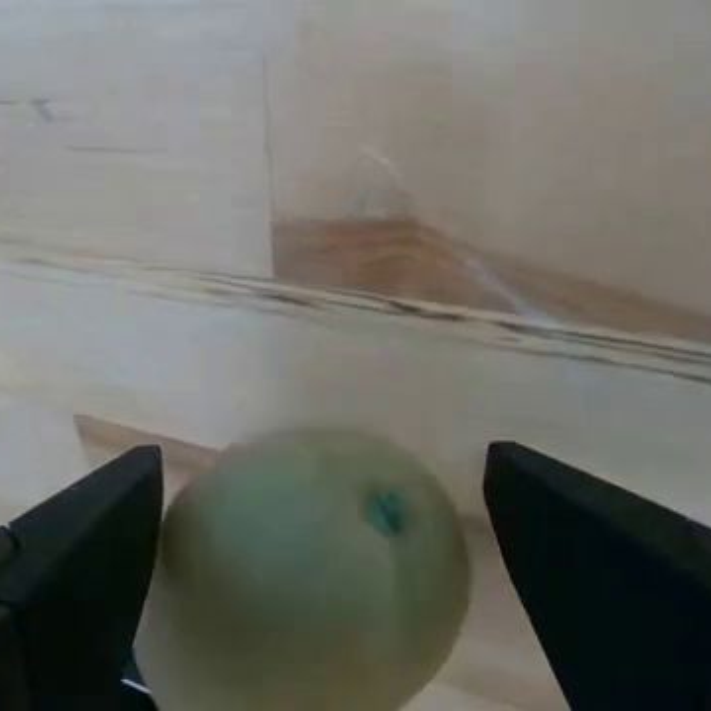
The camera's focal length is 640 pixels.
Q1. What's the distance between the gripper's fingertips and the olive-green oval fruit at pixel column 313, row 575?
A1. 2 centimeters.

